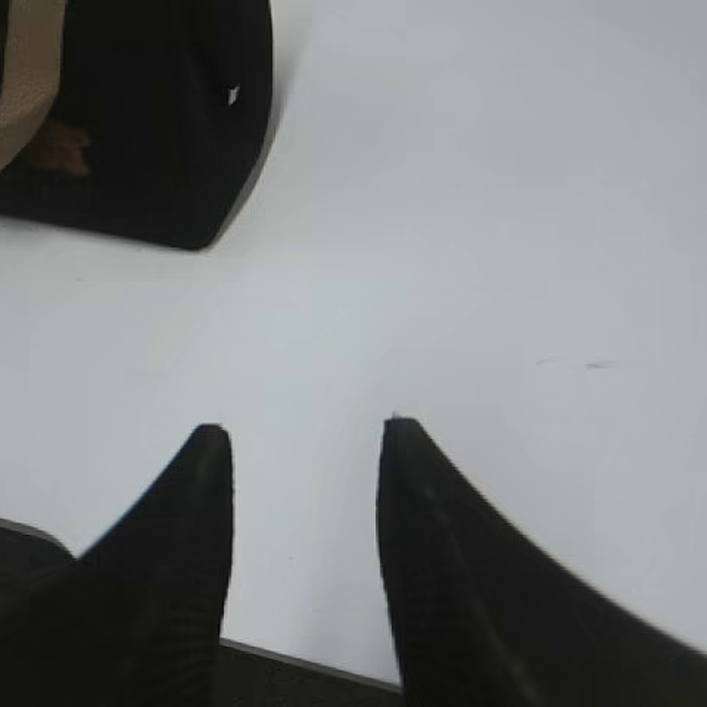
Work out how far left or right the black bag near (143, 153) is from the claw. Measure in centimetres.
8.5 cm to the left
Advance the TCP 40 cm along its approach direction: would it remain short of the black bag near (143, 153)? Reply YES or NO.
NO
